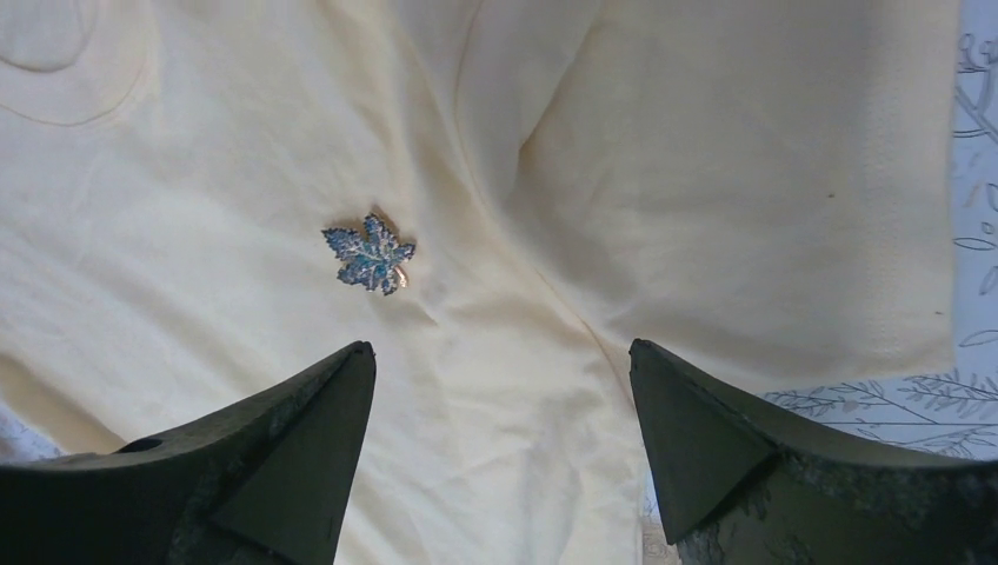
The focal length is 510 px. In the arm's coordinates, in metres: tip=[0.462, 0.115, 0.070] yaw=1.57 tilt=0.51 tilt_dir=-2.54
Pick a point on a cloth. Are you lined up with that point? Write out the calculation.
Cloth: at (625, 205)
Where the gripper would land: (551, 265)
Error right in the picture ≈ 0.027 m
Error up in the picture ≈ 0.027 m
Picture right, in the arm's axes = (cos(yaw), sin(yaw)) = (cos(1.57), sin(1.57)) = (0.001, 1.000)
Picture up, in the arm's axes = (-sin(yaw), cos(yaw)) = (-1.000, 0.001)
Move = error right × picture right + error up × picture up = 0.027 × (0.001, 1.000) + 0.027 × (-1.000, 0.001) = (-0.027, 0.027) m
Goal = tip + move = (0.462, 0.115) + (-0.027, 0.027) = (0.435, 0.142) m
Length of the move = √((-0.027)² + 0.027²) = 0.038 m
Lined up (within 0.02 m)? 0.038 ≥ 0.02, so no
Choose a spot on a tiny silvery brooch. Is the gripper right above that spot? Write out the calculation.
Tiny silvery brooch: at (372, 256)
Where the gripper would land: (551, 265)
Error right in the picture ≈ -0.082 m
Error up in the picture ≈ -0.005 m
Picture right, in the arm's axes = (cos(yaw), sin(yaw)) = (cos(1.57), sin(1.57)) = (0.001, 1.000)
Picture up, in the arm's axes = (-sin(yaw), cos(yaw)) = (-1.000, 0.001)
Move = error right × picture right + error up × picture up = -0.082 × (0.001, 1.000) + (-0.005) × (-1.000, 0.001) = (0.005, -0.082) m
Goal = tip + move = (0.462, 0.115) + (0.005, -0.082) = (0.467, 0.033) m
Length of the move = √(0.005² + (-0.082)²) = 0.082 m
Lined up (within 0.02 m)? 0.082 ≥ 0.02, so no
